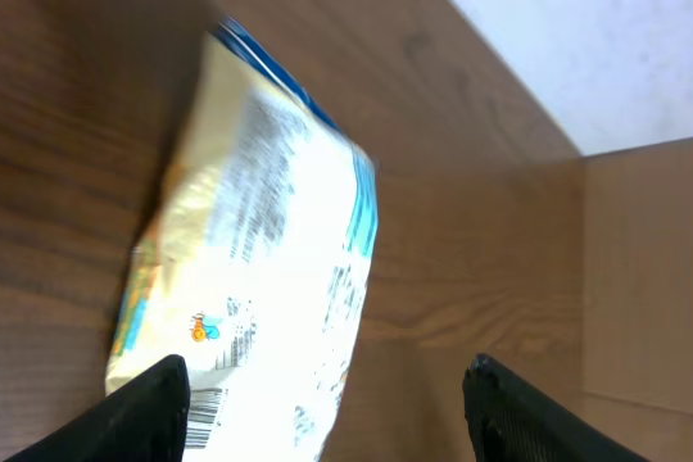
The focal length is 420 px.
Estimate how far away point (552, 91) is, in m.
0.554
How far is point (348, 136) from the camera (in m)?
0.305
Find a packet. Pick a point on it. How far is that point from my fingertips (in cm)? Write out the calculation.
Where the fingertips would meet: pixel (319, 379), depth ≈ 9.5 cm
Packet: pixel (270, 257), depth ≈ 20.2 cm
Ahead = object depth − fingertip depth = 20.2 − 9.5 = 10.7 cm
Right of the fingertips ≈ -2.5 cm
Down from the fingertips ≈ -2.2 cm
Straight-line distance = √(ahead² + right² + down²) = √(10.7² + (-2.5)² + (-2.2)²) = 11.2 cm
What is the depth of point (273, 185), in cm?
19.9
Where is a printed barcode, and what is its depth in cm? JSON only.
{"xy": [205, 410], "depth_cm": 17.1}
